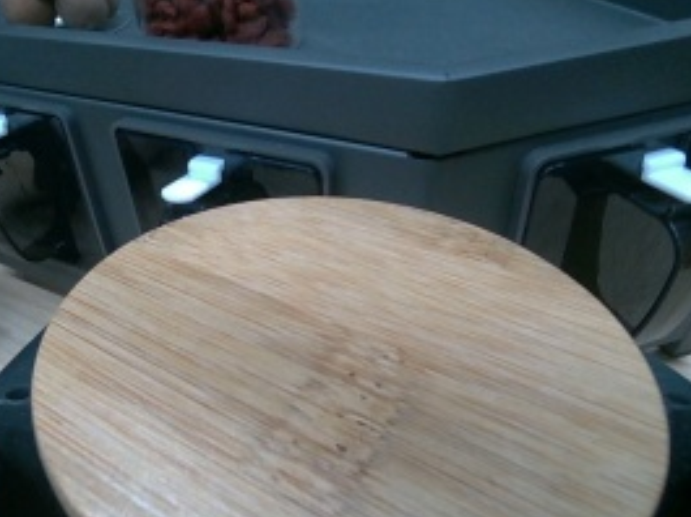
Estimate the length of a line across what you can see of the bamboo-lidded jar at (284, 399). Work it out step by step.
True size ~ 7.5 cm
Endpoints: (32, 399), (661, 399)
Size in pixels = 661 - 32 = 629 px
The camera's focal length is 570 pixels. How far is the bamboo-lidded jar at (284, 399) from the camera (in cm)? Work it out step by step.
Depth = focal length * true size / size in pixels = 570 * 7.5 / 629 = 6.8 cm
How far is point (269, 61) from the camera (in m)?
0.156
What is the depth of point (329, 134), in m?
0.160
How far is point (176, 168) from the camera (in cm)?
19.5
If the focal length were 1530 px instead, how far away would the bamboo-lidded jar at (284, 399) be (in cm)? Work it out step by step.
Depth = focal length * true size / size in pixels = 1530 * 7.5 / 629 = 18.2 cm
